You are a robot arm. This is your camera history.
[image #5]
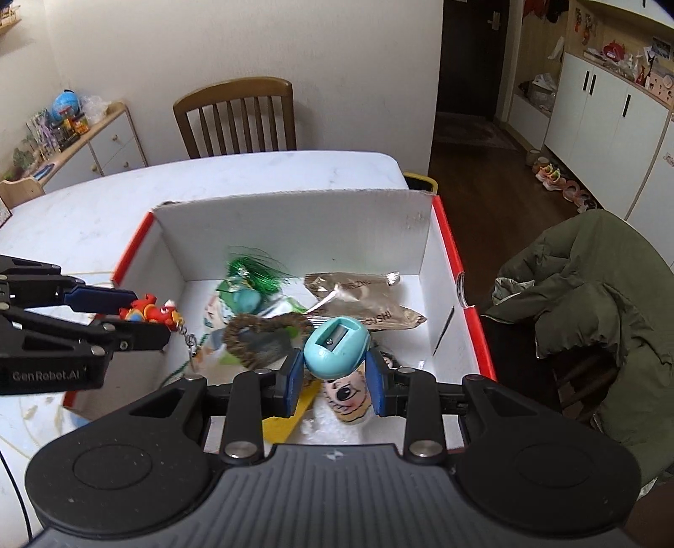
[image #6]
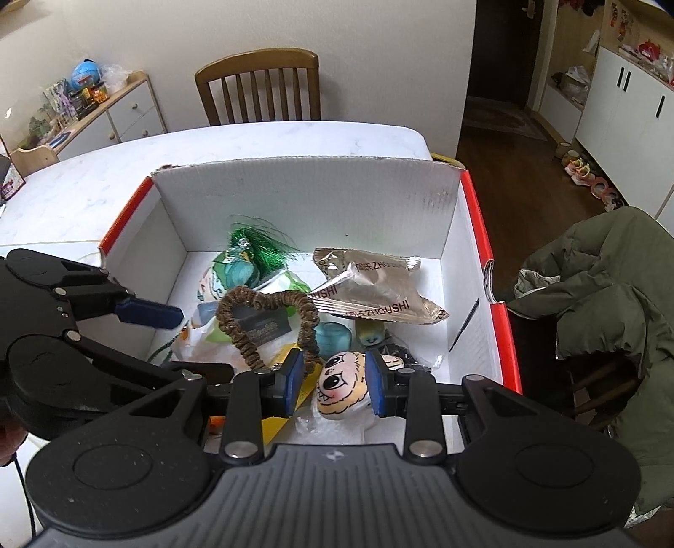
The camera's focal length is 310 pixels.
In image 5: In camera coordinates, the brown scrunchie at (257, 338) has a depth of 0.233 m.
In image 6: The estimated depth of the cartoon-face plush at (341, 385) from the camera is 0.178 m.
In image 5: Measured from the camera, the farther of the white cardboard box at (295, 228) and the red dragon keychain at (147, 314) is the white cardboard box.
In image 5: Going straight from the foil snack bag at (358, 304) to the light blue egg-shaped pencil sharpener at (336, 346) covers 0.117 m.
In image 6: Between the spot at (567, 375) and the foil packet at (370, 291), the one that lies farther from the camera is the spot at (567, 375).
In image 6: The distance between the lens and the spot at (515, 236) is 1.330 m.
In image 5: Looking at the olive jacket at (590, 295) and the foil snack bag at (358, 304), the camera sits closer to the foil snack bag.
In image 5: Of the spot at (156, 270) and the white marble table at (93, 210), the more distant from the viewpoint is the white marble table at (93, 210).
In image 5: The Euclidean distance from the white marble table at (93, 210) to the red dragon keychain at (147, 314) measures 0.508 m.
